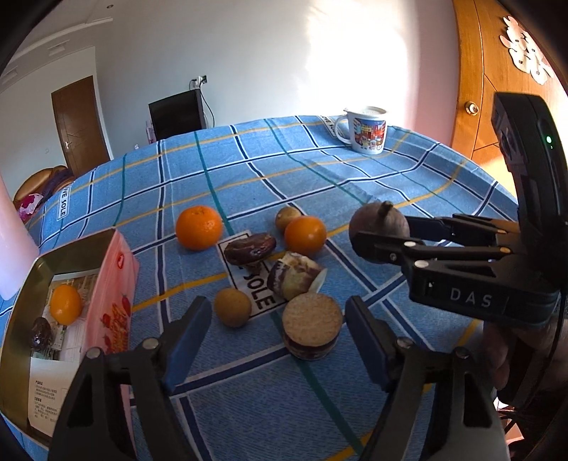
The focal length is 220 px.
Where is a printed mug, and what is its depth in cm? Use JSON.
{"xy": [367, 122], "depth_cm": 35.5}
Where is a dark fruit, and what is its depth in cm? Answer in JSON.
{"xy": [381, 218], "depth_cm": 13.8}
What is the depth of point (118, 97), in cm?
194.6
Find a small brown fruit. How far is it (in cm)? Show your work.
Position in the image: (231, 304)
Opposite edges: (214, 299), (249, 316)
Apparent size = sqrt((249 - 214)^2 + (316 - 299)^2) = 39 px
True size ≈ 2.5 cm
Distance from the camera = focal length * true size / apparent size = 220 * 2.5 / 39 = 14.1 cm
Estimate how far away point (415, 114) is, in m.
0.791
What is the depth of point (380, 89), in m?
0.809
